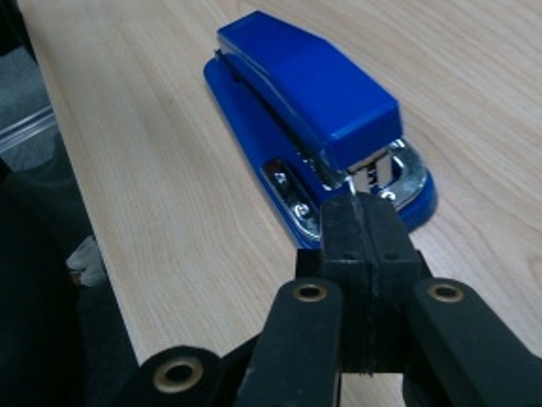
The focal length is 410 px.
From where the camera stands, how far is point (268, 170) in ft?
0.524

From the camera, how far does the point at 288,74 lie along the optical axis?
12.4cm

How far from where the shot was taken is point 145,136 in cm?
21.2

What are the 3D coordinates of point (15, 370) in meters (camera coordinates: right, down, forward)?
(-0.107, 0.071, 0.186)

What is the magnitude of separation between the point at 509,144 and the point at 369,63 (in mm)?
79

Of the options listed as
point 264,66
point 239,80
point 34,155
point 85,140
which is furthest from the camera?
point 34,155

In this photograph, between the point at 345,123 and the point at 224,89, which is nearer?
the point at 345,123

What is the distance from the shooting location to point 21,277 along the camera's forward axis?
22.1 centimetres

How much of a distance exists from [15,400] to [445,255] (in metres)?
0.182

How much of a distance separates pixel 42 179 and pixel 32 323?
15.4cm

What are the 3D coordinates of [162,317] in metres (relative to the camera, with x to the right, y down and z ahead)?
(-0.039, 0.042, 0.157)

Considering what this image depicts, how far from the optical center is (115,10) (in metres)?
0.286

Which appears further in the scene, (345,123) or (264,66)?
(264,66)

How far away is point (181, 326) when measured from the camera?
0.153 metres

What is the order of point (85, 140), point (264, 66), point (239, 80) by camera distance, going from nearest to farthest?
point (264, 66) < point (239, 80) < point (85, 140)

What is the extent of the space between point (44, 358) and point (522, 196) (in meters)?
0.218

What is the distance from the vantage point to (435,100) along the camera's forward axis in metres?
0.177

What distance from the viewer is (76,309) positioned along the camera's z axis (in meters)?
0.245

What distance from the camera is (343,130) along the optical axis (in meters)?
0.104

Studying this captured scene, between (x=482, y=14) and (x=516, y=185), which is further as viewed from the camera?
(x=482, y=14)

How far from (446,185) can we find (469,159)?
16mm

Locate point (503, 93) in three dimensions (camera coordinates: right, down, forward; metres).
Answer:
(0.103, -0.049, 0.170)

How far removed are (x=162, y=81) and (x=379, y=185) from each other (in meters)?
0.153
